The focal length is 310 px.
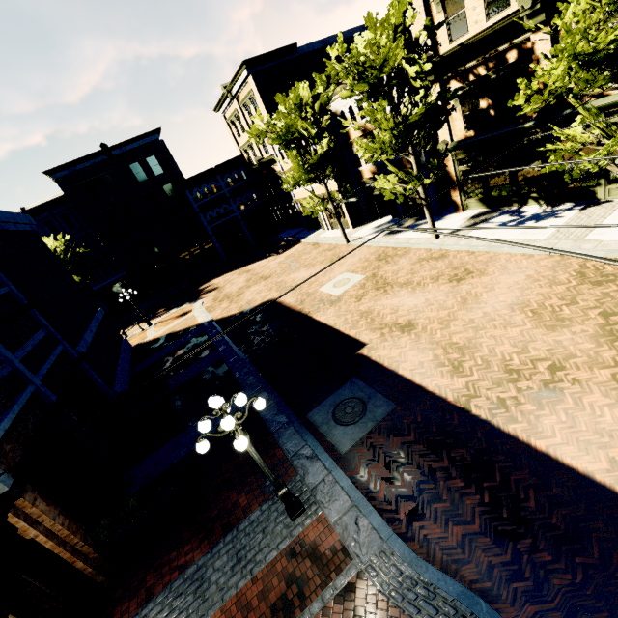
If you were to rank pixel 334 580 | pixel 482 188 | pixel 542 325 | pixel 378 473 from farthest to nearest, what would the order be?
pixel 482 188 → pixel 542 325 → pixel 378 473 → pixel 334 580

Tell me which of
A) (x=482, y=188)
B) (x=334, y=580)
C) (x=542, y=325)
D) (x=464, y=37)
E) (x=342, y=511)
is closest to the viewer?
(x=334, y=580)

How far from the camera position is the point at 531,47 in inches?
482

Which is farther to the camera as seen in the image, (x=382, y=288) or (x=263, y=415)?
(x=382, y=288)

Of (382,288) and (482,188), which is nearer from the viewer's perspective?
(382,288)

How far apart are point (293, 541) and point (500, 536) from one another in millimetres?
4004

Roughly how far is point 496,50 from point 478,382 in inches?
566

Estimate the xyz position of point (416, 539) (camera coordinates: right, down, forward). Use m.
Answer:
(2.03, 4.35, 5.84)

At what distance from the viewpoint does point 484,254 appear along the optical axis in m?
13.8

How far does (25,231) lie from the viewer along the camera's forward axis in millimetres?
17844

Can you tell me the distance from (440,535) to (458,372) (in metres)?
4.28

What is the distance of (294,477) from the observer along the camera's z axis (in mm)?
7895

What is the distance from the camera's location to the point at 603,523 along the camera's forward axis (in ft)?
16.4

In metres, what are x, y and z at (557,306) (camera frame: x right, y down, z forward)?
(7.52, -0.07, 9.34)

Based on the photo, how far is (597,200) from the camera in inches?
523

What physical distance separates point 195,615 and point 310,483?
326cm

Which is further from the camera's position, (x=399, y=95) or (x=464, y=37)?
(x=464, y=37)

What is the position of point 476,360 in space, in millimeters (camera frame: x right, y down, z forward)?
(4808, 1482, 8867)

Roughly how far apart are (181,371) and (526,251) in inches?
662

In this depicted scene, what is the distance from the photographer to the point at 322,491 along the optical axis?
727 centimetres

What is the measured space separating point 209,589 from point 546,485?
7.02 meters

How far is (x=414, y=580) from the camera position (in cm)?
524

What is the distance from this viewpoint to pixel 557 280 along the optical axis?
10.3 meters
